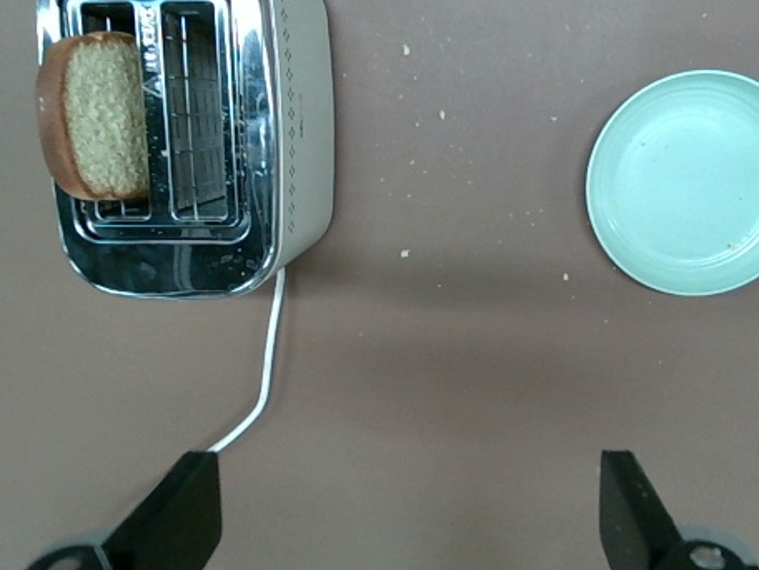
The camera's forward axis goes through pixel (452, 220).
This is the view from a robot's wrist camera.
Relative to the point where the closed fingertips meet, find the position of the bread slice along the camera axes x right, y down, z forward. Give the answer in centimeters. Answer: (-20.9, -13.7, 22.2)
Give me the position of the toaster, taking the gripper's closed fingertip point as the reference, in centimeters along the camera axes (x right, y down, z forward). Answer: (-13.0, -18.2, 23.3)
